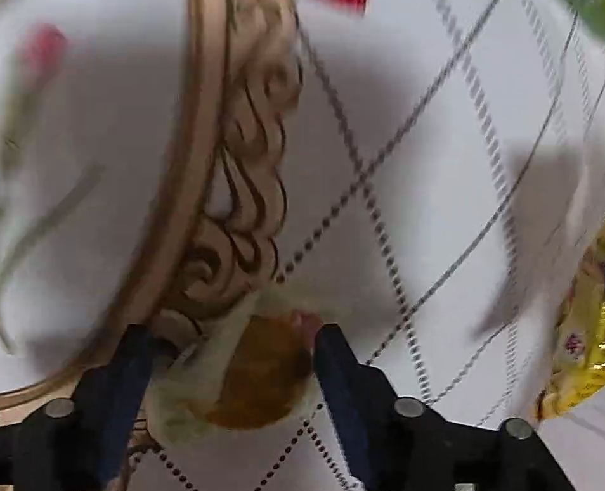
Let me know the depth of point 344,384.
87 millimeters
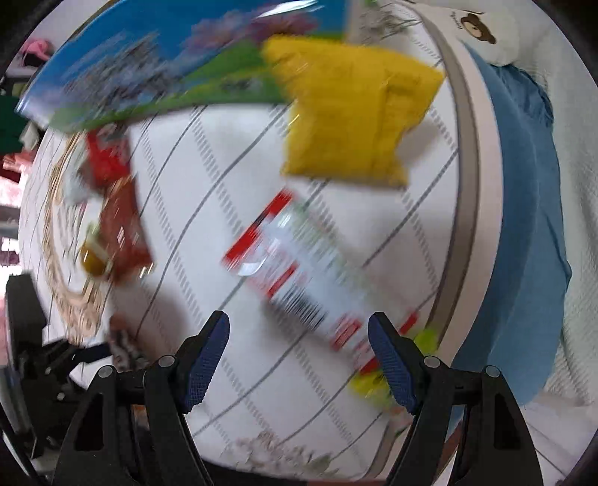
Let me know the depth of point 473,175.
126 millimeters
